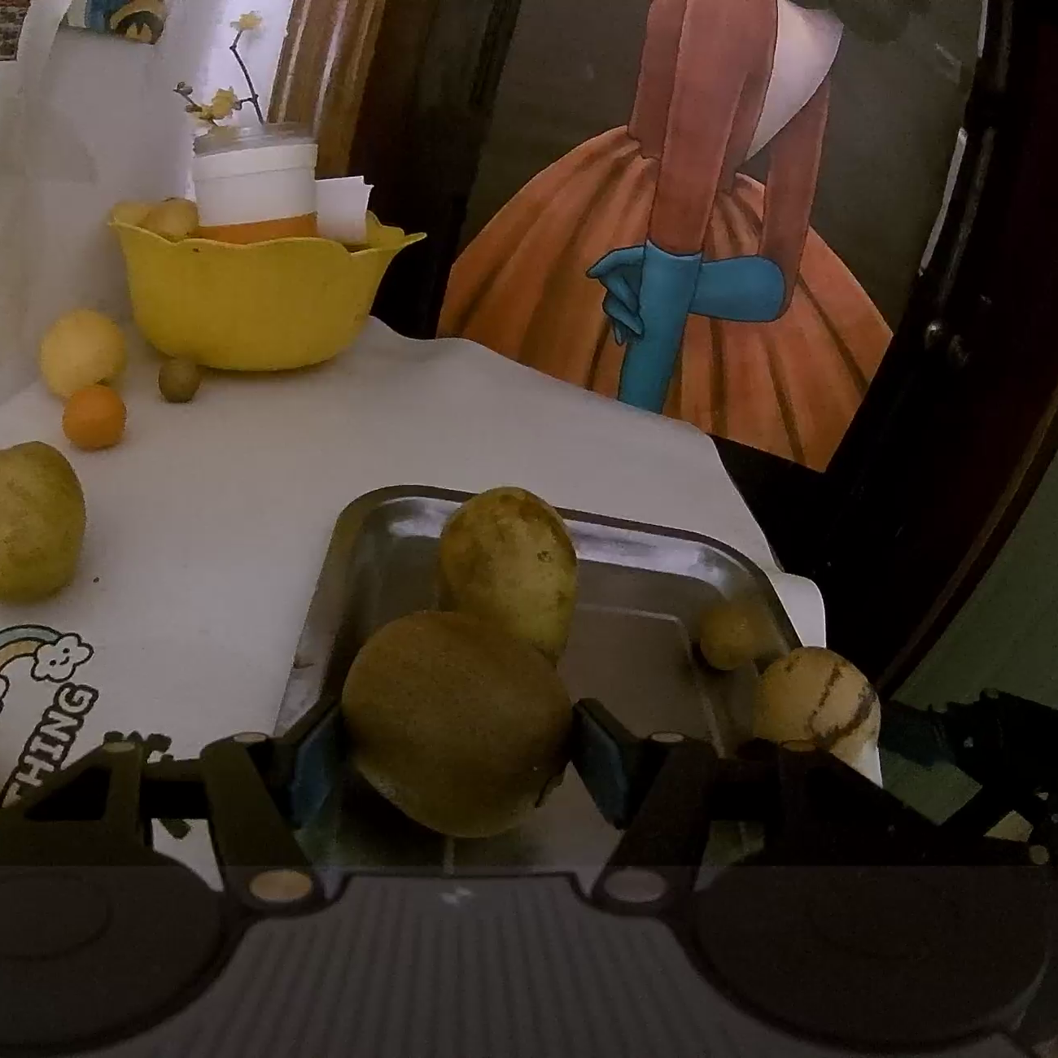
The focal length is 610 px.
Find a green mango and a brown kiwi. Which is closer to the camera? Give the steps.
Green mango: at (509, 571), depth ≈ 19.5 cm
Brown kiwi: at (457, 723), depth ≈ 13.3 cm
Depths: 13.3 < 19.5
Answer: brown kiwi
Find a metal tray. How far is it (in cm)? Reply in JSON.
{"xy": [657, 560], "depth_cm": 28.1}
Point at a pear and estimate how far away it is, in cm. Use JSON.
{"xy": [17, 519], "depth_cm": 15.6}
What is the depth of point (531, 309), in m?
0.680
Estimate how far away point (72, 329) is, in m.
0.271
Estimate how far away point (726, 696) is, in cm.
22.4
